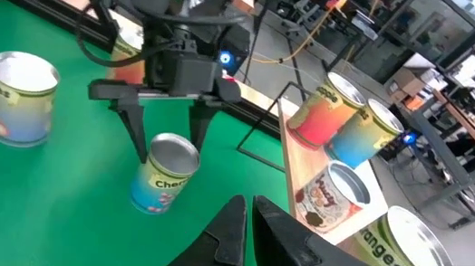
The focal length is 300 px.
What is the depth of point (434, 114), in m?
3.636
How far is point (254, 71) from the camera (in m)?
3.058
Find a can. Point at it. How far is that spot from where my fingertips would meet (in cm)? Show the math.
Where the fingertips would meet: pixel (252, 214), depth ≈ 10.9 cm
Can: pixel (24, 76), depth ≈ 33.4 cm
Forward = object depth - fingertip depth = 33.4 - 10.9 = 22.5 cm
Right of the fingertips ≈ -23.9 cm
Down from the fingertips ≈ -11.9 cm
Straight-line distance = √(forward² + right² + down²) = √(22.5² + (-23.9)² + (-11.9)²) = 34.9 cm
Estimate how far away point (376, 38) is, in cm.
449.2
